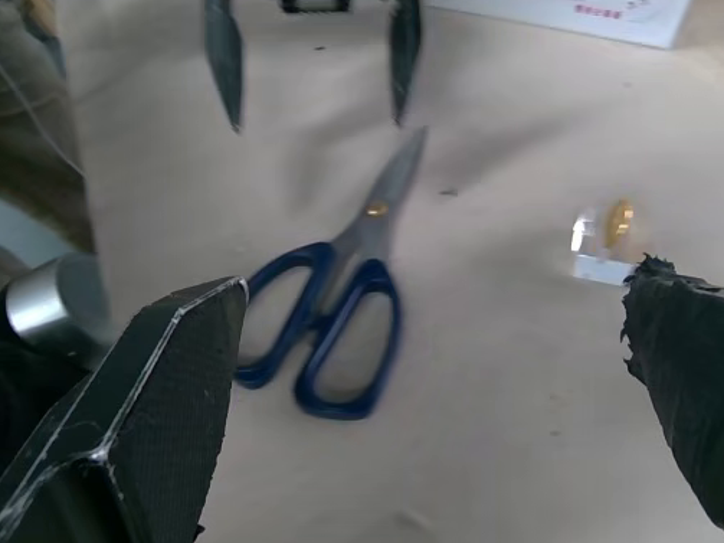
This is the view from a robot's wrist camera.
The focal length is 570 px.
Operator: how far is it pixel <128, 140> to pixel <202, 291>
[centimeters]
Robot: ~27.9 centimeters
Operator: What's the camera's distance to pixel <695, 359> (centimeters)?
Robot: ~7.9 centimeters
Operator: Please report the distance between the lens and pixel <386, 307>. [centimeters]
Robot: ~25.7 centimeters
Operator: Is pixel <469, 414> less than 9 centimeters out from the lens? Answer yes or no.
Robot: no
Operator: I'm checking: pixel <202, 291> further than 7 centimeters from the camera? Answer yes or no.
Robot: yes
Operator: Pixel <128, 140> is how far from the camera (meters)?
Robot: ~0.332 meters
